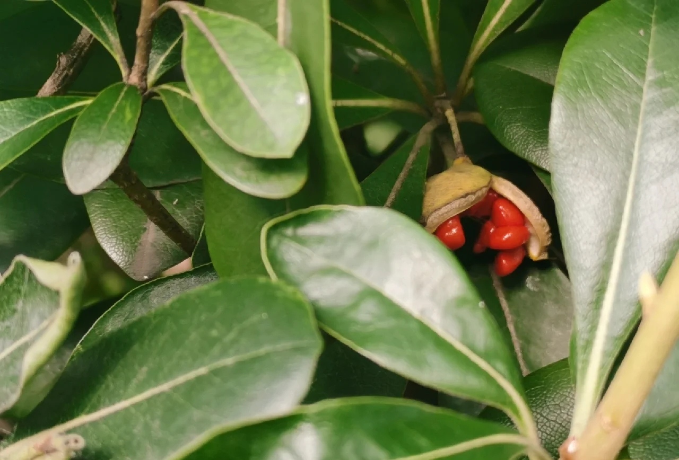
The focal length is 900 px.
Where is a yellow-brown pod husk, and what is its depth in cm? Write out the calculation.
Location: (530, 217)
Opposite edges: (497, 176), (547, 257)
Span in pixels = √((547 - 497)² + (257 - 176)²) = 95 px
Real span ≈ 1.3 cm
Distance = focal length · real span / span in pixels = 900 · 1.3 / 95 = 12.3 cm
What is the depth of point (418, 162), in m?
0.125
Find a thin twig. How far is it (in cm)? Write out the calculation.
Location: (508, 322)
Opposite edges: (492, 269), (525, 375)
Span in pixels = √((525 - 492)² + (375 - 269)²) = 111 px
Real span ≈ 1.5 cm
Distance = focal length · real span / span in pixels = 900 · 1.5 / 111 = 12.2 cm
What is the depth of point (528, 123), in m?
0.118
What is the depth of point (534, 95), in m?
0.121
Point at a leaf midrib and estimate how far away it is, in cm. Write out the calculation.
Location: (163, 389)
Opposite edges: (2, 452), (310, 341)
Span in pixels = √((310 - 2)² + (452 - 341)²) = 327 px
Real span ≈ 3.5 cm
Distance = focal length · real span / span in pixels = 900 · 3.5 / 327 = 9.6 cm
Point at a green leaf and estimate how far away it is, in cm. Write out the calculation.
Location: (397, 299)
Opposite edges: (284, 215), (531, 421)
Span in pixels = √((531 - 284)² + (421 - 215)²) = 322 px
Real span ≈ 3.4 cm
Distance = focal length · real span / span in pixels = 900 · 3.4 / 322 = 9.5 cm
